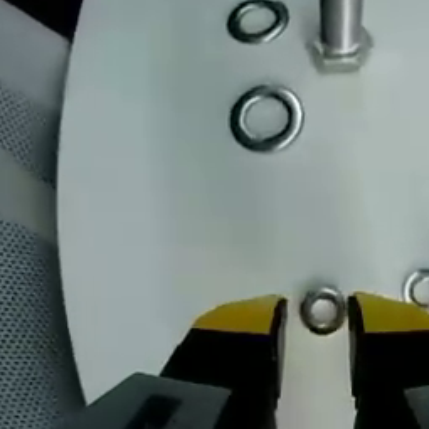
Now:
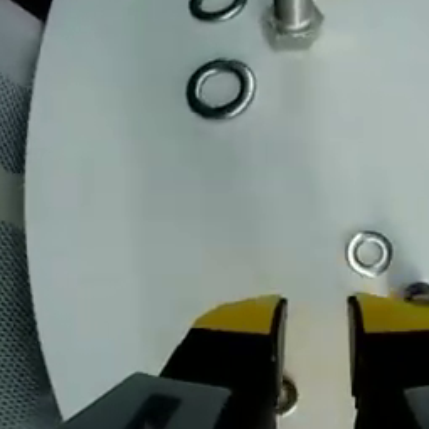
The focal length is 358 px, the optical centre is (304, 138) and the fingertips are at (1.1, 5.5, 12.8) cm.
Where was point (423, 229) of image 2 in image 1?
out of view
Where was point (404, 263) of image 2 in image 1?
out of view
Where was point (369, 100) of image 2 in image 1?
[421, 128]
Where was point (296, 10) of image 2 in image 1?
[345, 34]
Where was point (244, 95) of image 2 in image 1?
[292, 125]
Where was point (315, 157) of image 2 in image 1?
[368, 191]
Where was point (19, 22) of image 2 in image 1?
[44, 41]
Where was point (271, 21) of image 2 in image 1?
[318, 45]
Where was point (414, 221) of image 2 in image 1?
out of view
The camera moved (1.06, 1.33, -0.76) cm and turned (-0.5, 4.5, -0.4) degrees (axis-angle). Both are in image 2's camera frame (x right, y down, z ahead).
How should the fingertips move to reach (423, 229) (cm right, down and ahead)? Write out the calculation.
Same point in image 1: out of view, so can't triangulate
Depth ≈ 14.8 cm
Right of the camera ≈ 5.2 cm
Down from the camera ≈ 4.0 cm
From the fingertips = (right, down, depth) - fingertips = (5.2, 4.0, 14.8) - (1.1, 5.5, 12.8) = (4.1, -1.5, 2.0) cm
Would closing now pinch that exact spot? no
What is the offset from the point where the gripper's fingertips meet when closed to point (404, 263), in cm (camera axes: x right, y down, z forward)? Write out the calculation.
Same point in image 1: out of view, so can't triangulate
Depth ≈ 14.2 cm
Right of the camera ≈ 4.3 cm
Down from the camera ≈ 5.3 cm
From the fingertips = (right, down, depth) - fingertips = (4.3, 5.3, 14.2) - (1.1, 5.5, 12.8) = (3.2, -0.2, 1.4) cm
Would closing now pinch that exact spot? maybe
